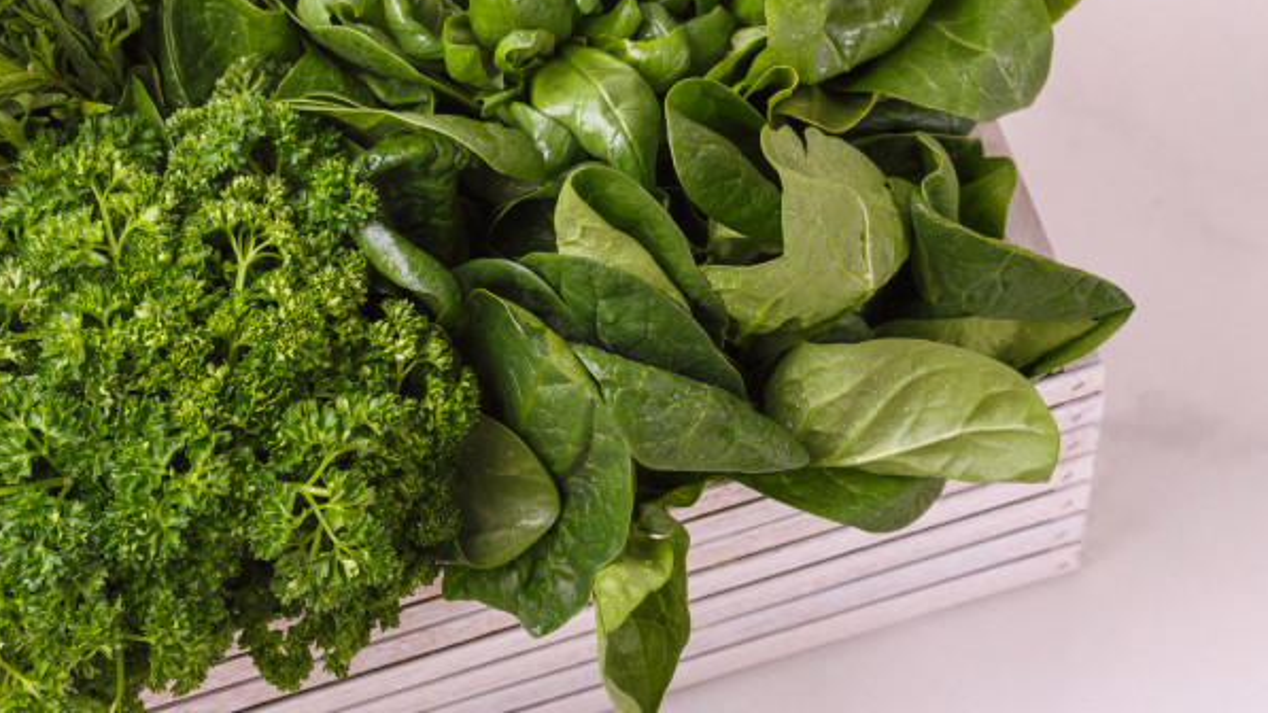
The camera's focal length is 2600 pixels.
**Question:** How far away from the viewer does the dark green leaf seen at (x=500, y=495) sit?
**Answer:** 75 cm

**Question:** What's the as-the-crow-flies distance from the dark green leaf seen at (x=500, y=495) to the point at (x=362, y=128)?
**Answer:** 12 cm

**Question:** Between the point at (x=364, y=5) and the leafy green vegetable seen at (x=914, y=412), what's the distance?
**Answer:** 20 cm

